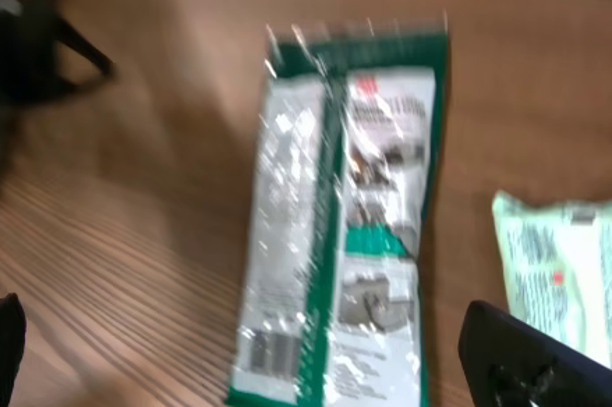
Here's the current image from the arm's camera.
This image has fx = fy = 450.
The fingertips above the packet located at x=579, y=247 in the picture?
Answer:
no
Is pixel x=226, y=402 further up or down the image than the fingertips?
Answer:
down
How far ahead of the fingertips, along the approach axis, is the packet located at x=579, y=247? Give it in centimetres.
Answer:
14.0
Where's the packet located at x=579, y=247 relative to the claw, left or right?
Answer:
right
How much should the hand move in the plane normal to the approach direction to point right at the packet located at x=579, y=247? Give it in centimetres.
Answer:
19.1 to the right / 8.2 down
